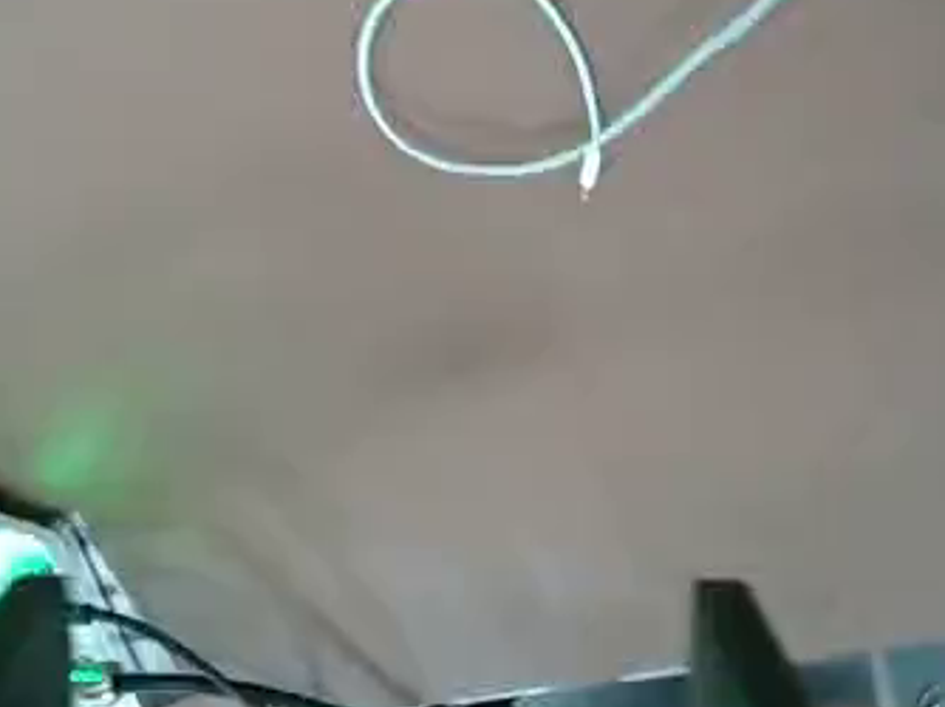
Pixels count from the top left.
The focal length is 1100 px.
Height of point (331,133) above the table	0.0 cm
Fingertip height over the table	34.4 cm
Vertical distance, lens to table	45.5 cm
